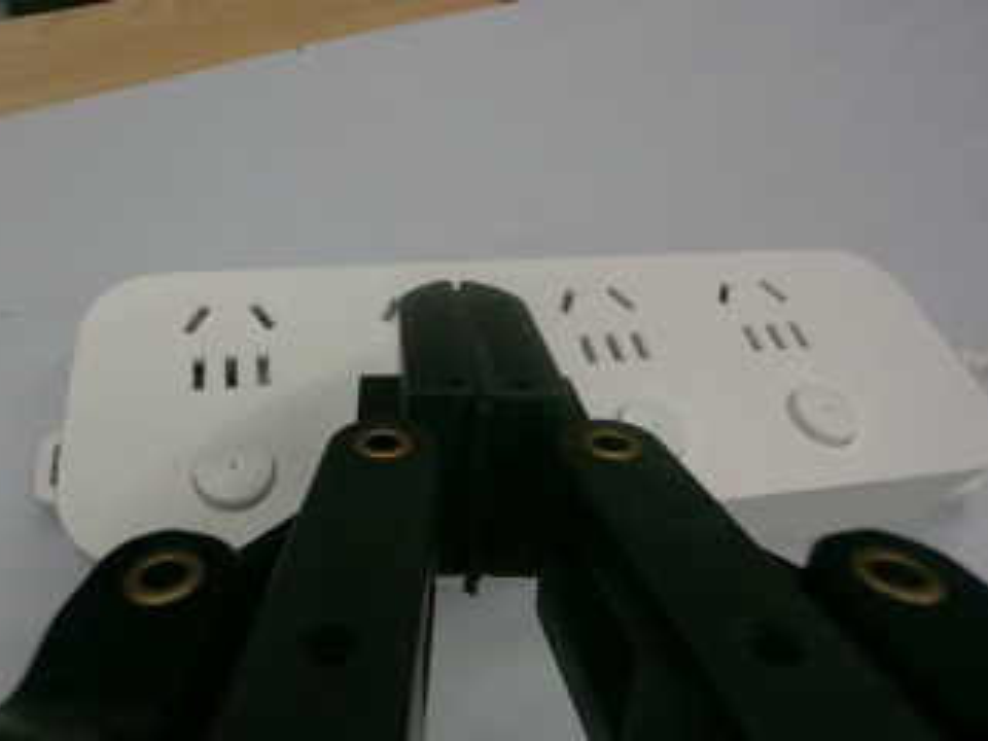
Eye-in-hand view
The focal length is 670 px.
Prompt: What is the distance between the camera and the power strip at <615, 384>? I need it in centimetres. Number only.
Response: 14.8

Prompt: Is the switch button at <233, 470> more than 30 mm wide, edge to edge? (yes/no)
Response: no

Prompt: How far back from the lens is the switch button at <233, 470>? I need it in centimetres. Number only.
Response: 12.3

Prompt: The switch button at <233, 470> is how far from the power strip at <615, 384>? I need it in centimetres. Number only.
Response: 8.3

